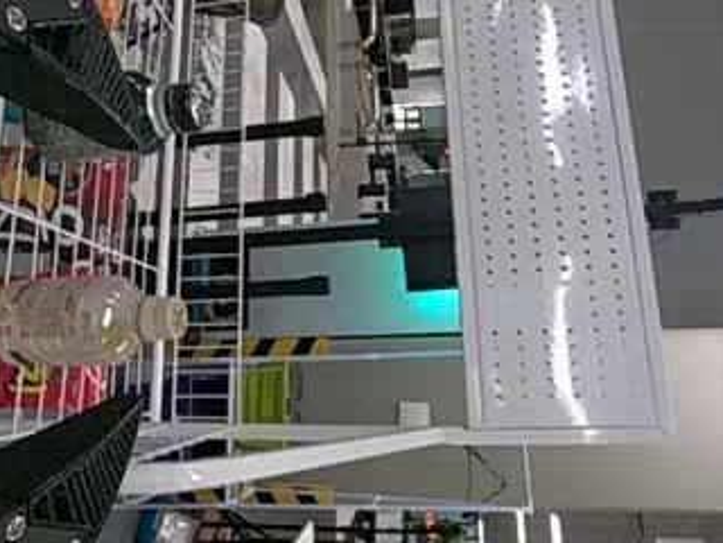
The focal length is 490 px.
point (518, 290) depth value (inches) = 20.4
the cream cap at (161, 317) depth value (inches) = 12.7
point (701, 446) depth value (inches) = 76.9
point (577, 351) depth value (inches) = 19.7
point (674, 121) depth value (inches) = 102.0
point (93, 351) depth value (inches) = 12.5
